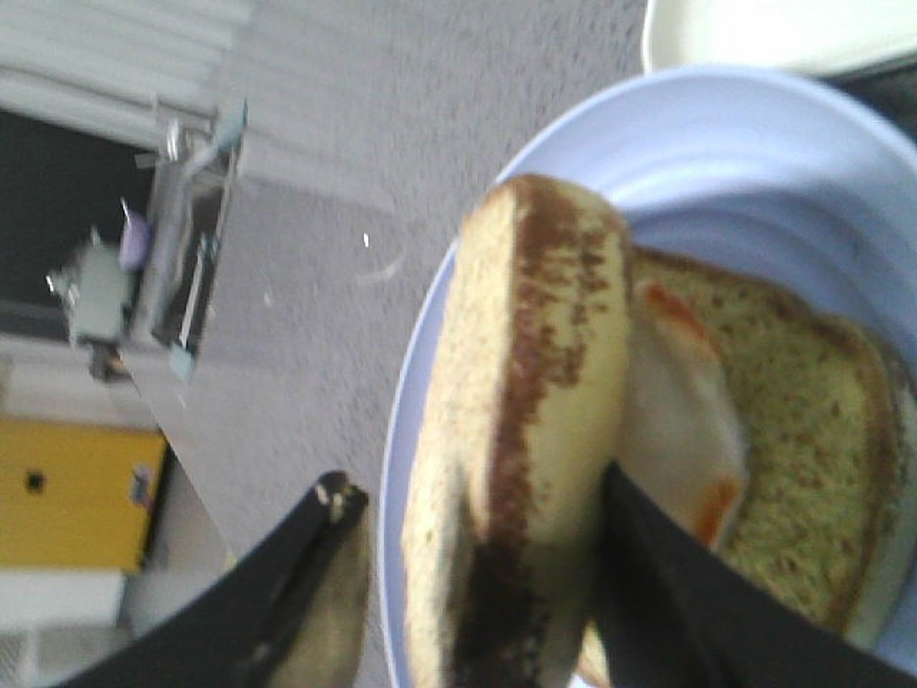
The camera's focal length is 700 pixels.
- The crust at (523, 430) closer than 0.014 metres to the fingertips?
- No.
